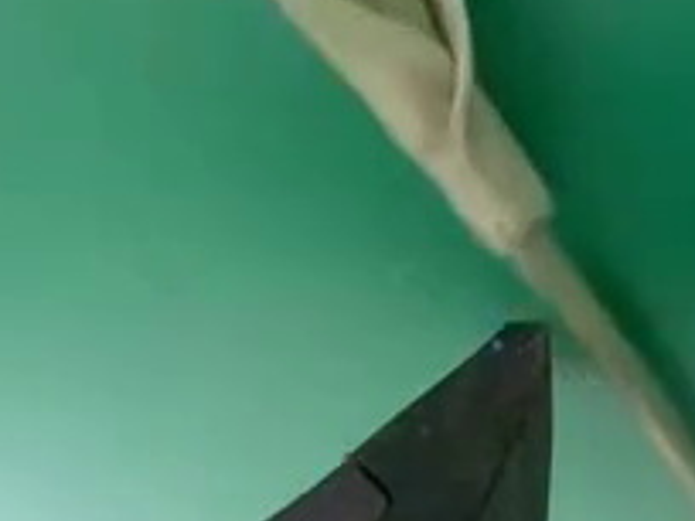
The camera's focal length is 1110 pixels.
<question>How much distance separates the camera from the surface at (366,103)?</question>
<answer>Around 105 millimetres.</answer>
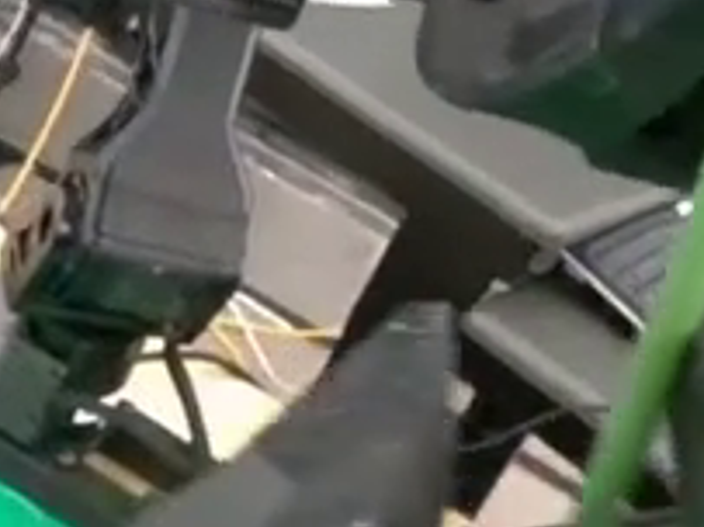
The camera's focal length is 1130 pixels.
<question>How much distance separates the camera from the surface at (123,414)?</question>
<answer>Around 558 millimetres.</answer>
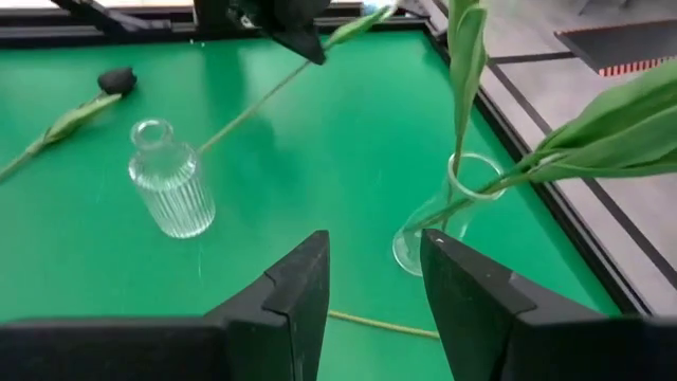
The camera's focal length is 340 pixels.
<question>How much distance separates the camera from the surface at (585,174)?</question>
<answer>Around 177 millimetres.</answer>
